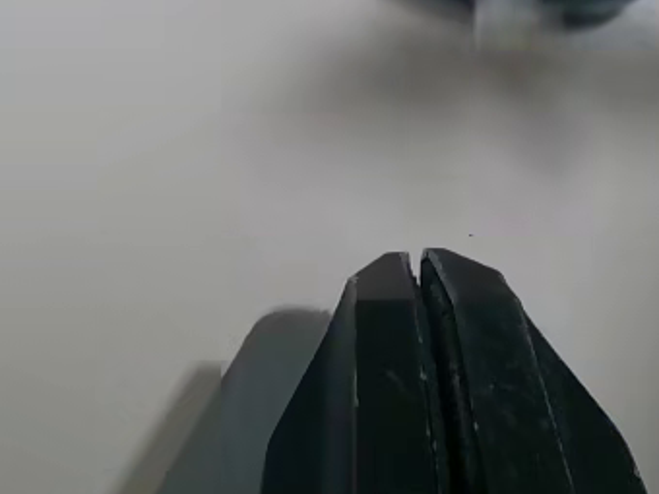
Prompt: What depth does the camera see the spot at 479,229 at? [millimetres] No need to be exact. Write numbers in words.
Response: two hundred fifty-four millimetres

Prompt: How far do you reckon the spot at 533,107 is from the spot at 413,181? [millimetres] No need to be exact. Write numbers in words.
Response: eighty-four millimetres

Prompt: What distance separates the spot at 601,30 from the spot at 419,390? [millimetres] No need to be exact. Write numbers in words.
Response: three hundred sixty-nine millimetres

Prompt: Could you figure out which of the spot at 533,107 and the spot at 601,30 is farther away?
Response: the spot at 601,30

